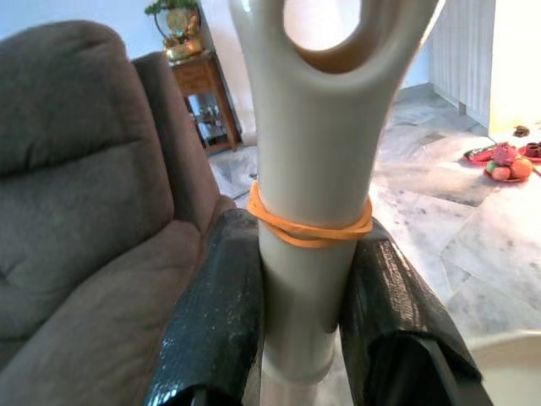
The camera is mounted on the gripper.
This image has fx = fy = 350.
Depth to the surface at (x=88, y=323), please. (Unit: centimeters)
45.5
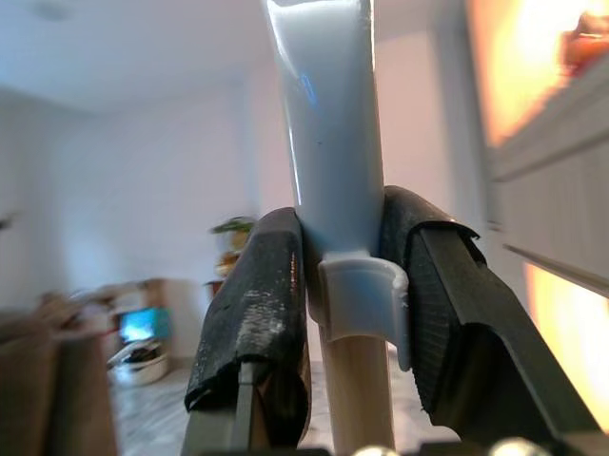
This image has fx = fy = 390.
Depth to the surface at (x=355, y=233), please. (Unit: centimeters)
8.0
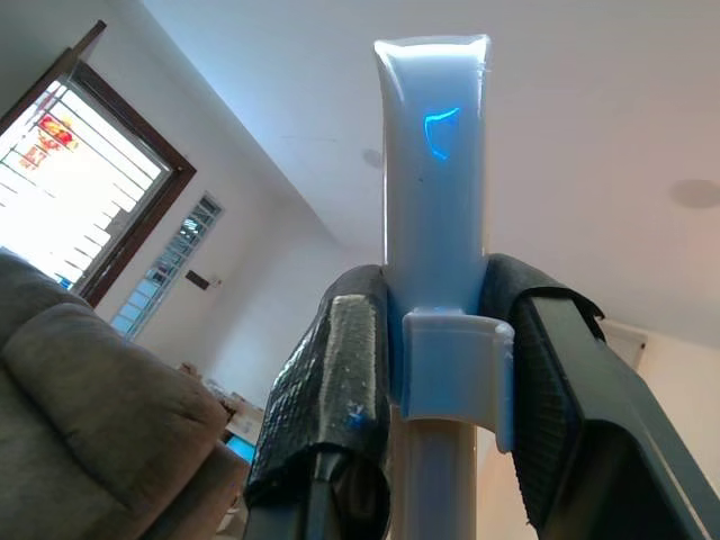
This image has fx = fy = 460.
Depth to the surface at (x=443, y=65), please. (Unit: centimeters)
8.8
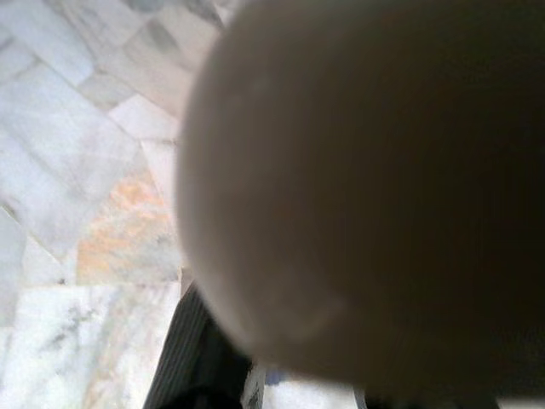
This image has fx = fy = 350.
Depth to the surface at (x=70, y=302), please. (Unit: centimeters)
70.7
